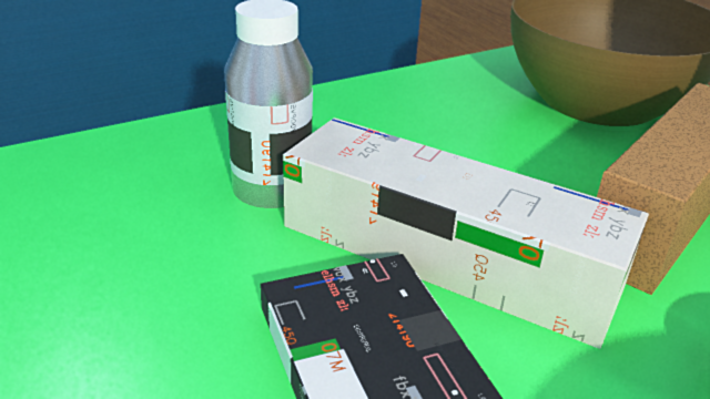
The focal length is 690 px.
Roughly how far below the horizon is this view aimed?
Roughly 34°.
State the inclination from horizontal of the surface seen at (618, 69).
Roughly 81°.
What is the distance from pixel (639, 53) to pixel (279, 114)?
Roughly 32.5 centimetres.
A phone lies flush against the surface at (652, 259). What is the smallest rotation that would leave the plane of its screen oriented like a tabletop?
Roughly 90°.
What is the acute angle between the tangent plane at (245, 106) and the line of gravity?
Roughly 1°.
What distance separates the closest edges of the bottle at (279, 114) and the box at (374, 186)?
Roughly 0.6 centimetres.
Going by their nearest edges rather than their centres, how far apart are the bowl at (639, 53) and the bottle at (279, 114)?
Roughly 16.5 centimetres.
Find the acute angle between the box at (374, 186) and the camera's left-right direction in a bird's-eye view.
Roughly 30°.
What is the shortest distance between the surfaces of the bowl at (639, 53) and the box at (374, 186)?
Roughly 13.6 centimetres.
